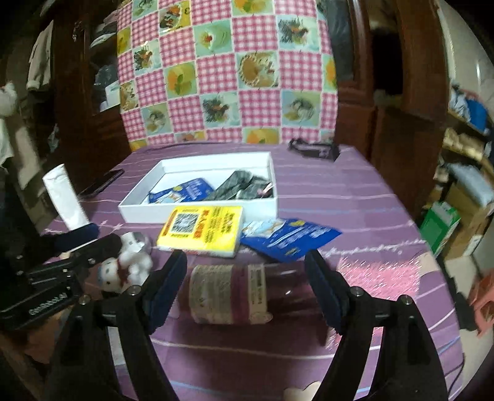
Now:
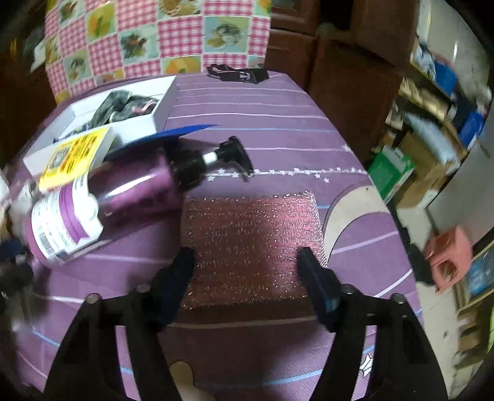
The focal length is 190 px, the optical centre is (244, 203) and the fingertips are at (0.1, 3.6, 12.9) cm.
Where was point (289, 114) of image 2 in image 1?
[367, 194]
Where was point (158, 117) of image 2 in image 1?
[277, 200]
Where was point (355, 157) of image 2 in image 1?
[417, 229]
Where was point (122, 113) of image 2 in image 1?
[249, 193]
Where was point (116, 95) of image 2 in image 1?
[240, 175]
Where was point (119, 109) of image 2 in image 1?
[243, 187]
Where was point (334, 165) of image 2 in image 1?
[404, 239]
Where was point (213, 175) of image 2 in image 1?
[328, 253]
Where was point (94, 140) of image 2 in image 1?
[232, 217]
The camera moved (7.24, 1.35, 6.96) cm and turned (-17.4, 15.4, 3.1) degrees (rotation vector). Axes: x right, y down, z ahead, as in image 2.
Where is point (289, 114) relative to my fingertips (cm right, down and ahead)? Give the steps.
Match in image 1: (367, 194)
Lens distortion: too large to triangulate
Depth by eye ≈ 26.9 cm
Right of the camera ≈ 7.1 cm
Down from the camera ≈ -14.0 cm
Offset = (right, down, depth) − fingertips = (7.1, -14.0, 26.9) − (0.1, 3.6, 12.9) = (7.0, -17.6, 14.0) cm
Would closing now pinch that exact spot? no
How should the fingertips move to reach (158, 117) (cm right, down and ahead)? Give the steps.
Match in image 1: (277, 200)
Lens distortion: too large to triangulate
Depth by eye ≈ 19.9 cm
Right of the camera ≈ -10.6 cm
Down from the camera ≈ -10.6 cm
Offset = (right, down, depth) − fingertips = (-10.6, -10.6, 19.9) − (0.1, 3.6, 12.9) = (-10.7, -14.2, 7.0) cm
Would closing now pinch that exact spot? no
